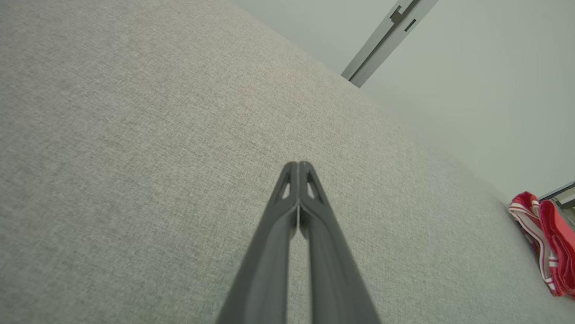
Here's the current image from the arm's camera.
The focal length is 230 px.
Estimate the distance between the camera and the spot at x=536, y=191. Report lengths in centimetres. 90.1 cm.
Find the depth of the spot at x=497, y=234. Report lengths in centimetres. It's 34.0 cm away.
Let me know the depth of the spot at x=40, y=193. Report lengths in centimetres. Somewhere near 11.6 cm.
